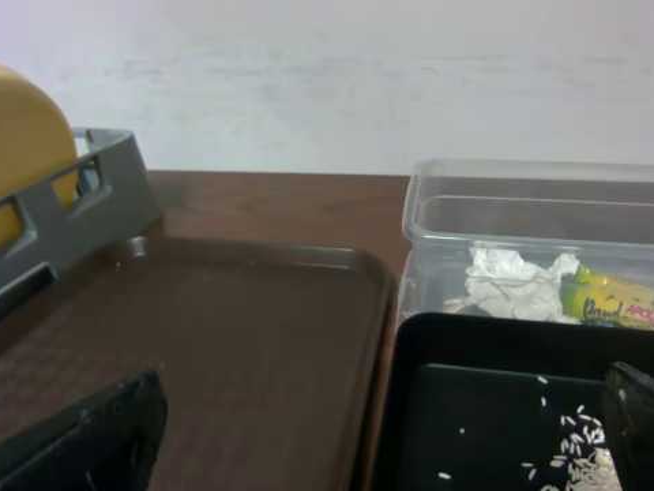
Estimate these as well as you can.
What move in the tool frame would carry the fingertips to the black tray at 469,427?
right 5.9 cm, down 14.7 cm, forward 13.1 cm

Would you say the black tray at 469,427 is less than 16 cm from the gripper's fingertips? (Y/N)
N

